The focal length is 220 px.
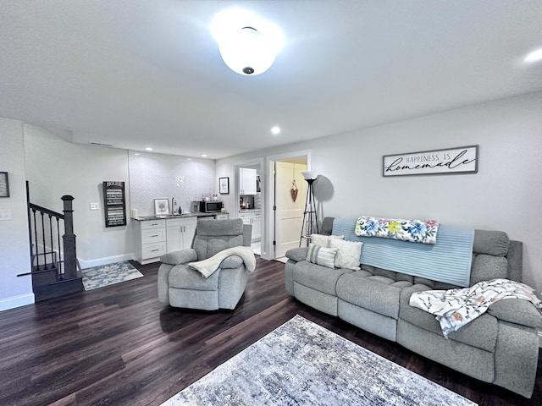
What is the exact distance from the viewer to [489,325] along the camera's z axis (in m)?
1.61

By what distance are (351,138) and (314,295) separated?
2.31m

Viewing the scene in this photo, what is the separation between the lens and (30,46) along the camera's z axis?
140 centimetres

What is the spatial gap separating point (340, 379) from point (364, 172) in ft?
8.24

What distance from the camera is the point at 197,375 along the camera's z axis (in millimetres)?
1741

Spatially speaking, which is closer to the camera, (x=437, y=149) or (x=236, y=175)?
(x=437, y=149)

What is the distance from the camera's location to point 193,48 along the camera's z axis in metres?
1.42

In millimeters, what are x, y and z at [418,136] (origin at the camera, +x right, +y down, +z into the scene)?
(1818, -818, 2762)

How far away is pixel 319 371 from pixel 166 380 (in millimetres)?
1178

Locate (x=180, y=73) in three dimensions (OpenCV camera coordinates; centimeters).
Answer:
(-69, -99, 171)

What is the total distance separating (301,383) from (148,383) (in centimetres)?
113

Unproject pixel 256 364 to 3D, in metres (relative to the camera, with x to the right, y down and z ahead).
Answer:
(-0.12, 1.32, 1.84)

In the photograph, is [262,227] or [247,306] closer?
[247,306]

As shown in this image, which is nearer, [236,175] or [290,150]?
[290,150]

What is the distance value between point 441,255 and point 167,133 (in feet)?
12.7

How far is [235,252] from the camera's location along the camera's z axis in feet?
9.14

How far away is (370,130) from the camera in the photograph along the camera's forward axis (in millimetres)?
3180

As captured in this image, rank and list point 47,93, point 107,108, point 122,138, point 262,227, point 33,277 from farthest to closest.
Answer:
point 262,227 > point 122,138 > point 33,277 > point 107,108 > point 47,93

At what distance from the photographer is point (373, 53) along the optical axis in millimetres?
1489

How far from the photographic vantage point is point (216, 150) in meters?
4.85

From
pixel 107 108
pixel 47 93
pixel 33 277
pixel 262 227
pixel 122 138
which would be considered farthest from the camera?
pixel 262 227

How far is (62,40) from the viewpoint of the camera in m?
1.35

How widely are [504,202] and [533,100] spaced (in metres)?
0.97
